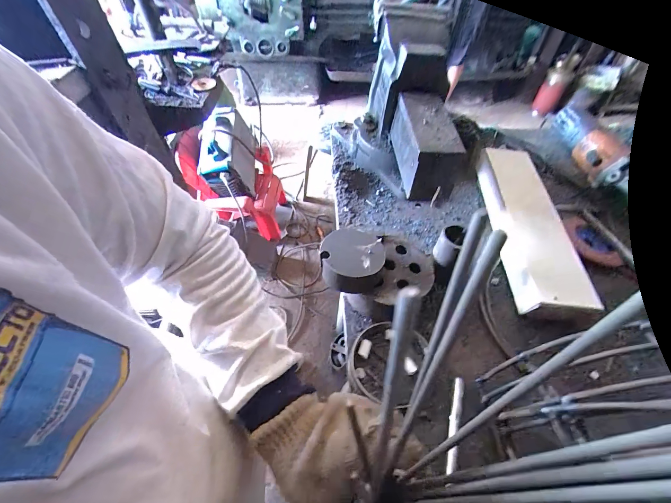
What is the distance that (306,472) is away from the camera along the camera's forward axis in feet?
0.765

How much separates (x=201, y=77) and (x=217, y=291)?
0.993 m

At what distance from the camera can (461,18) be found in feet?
5.208

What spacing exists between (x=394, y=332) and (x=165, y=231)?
0.261 meters

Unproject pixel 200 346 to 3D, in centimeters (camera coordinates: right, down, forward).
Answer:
(-12.0, 8.4, 26.8)

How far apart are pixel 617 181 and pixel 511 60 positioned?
7.219 ft

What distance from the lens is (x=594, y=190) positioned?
509 mm

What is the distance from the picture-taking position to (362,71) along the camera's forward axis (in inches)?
93.24

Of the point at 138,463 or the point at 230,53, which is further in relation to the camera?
the point at 230,53

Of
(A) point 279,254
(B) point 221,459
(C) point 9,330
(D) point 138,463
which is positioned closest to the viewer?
(C) point 9,330

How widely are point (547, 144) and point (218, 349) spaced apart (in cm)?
73.6

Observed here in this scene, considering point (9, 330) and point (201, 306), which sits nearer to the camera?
point (9, 330)

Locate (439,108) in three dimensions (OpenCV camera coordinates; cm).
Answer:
(14.5, -20.0, 42.2)

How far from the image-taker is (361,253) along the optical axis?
340 millimetres

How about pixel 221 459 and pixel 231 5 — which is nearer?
pixel 221 459

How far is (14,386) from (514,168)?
0.594 m

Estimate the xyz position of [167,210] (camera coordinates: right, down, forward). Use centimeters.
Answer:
(-13.7, -3.4, 24.7)

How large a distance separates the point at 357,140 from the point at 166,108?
2.393 ft

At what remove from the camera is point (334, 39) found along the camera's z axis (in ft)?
6.992

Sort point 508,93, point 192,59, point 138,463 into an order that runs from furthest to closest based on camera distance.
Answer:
1. point 508,93
2. point 192,59
3. point 138,463

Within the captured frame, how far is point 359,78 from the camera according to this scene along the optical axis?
2432mm

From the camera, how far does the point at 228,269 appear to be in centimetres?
28.8

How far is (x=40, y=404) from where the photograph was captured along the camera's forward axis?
140 mm
